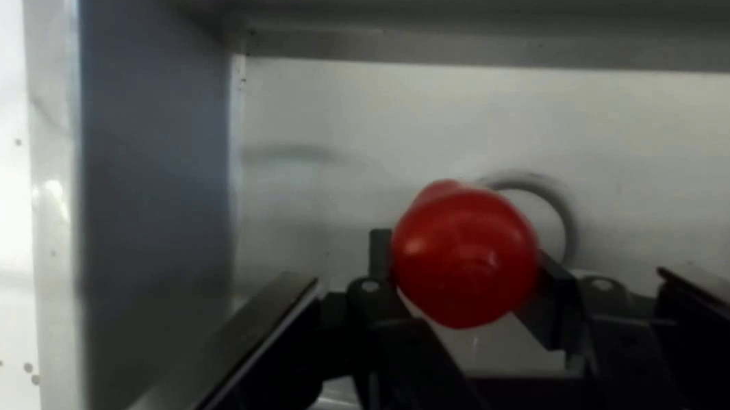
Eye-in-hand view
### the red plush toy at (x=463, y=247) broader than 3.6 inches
No.

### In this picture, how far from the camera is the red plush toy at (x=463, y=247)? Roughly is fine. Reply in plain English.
About 5 inches from the camera.

